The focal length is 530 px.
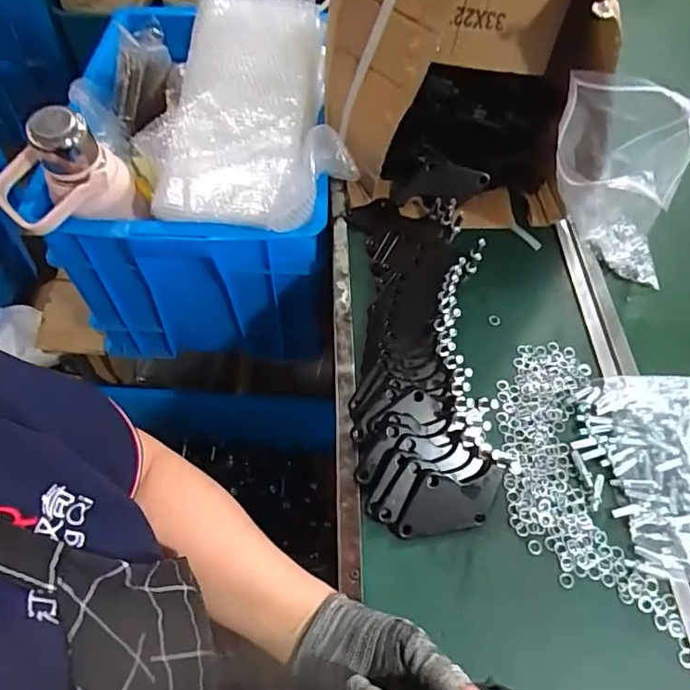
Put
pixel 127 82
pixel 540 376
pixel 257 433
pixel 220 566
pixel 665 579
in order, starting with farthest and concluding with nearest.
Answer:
pixel 257 433, pixel 127 82, pixel 540 376, pixel 665 579, pixel 220 566

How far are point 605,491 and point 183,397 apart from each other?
79.8cm

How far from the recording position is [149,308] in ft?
2.54

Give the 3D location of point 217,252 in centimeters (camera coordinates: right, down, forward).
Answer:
(-15.9, -11.5, 66.8)

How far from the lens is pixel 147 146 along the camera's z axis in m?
0.64

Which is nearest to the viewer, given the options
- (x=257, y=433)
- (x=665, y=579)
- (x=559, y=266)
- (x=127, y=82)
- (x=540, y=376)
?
(x=665, y=579)

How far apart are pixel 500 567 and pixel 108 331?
0.67m

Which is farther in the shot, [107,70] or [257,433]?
[257,433]

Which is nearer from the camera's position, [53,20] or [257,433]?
[257,433]

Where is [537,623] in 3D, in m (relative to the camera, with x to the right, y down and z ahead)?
(0.162, 0.236, 0.432)

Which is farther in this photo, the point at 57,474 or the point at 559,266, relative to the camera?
the point at 559,266

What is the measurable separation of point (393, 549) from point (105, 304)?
0.56 metres

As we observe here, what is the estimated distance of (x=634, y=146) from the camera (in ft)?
1.83

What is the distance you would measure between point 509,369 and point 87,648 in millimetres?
467

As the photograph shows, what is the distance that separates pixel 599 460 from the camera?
1.664 feet

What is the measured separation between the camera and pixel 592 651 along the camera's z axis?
0.42 m

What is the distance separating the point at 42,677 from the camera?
20.4cm

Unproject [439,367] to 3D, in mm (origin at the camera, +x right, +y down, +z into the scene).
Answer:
(97, 24, 539)

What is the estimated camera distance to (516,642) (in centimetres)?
42.4

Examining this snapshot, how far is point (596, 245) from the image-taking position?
67.4 cm

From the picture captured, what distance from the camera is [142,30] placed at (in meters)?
0.95

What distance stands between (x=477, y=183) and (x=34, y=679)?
0.67 m

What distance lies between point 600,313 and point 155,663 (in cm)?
57.1
